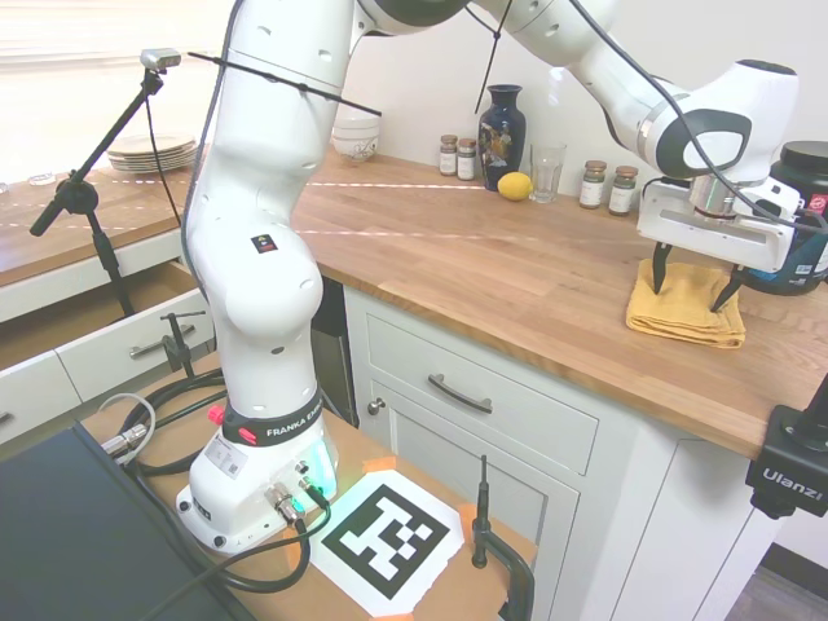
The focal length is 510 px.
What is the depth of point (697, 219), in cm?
72.4
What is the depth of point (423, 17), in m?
0.429
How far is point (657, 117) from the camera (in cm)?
61.6
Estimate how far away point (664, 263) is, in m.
0.793
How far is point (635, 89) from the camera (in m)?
0.673
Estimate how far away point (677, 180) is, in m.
0.729
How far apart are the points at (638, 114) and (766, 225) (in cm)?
22.2
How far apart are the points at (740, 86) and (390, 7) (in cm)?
42.9
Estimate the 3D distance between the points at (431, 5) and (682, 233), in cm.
52.0
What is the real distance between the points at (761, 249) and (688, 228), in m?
0.094
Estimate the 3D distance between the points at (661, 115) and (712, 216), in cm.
17.4
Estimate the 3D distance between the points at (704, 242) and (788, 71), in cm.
23.2
